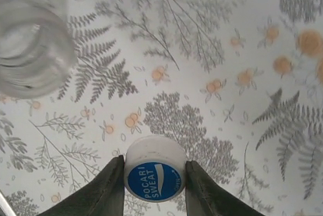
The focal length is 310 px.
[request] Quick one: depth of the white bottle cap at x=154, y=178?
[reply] about 137 millimeters
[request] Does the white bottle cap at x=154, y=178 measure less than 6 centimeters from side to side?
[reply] yes
